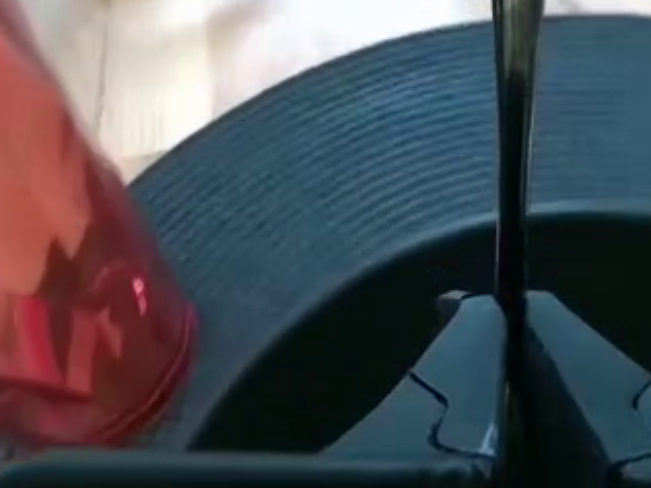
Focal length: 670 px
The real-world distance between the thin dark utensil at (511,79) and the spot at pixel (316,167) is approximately 16.7 centimeters.
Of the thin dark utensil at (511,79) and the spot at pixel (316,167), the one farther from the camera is the spot at pixel (316,167).
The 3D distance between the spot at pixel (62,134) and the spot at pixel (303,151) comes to 10.9 centimeters.
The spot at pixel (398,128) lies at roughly 25.0 centimeters from the camera.
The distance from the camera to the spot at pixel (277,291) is 21.8 centimeters.
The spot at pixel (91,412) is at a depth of 19.2 centimeters.
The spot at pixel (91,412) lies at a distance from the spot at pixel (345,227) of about 9.2 centimeters.
